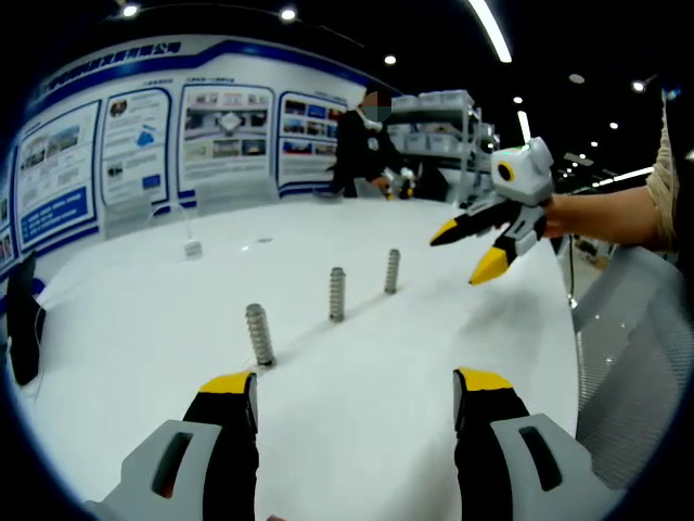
| front-most of the spot at 419,137, the spot at 357,220 | The spot at 357,220 |
| measured depth of the spot at 371,290 | 306 mm |
| distance from camera to the spot at 294,161 | 2215 mm |
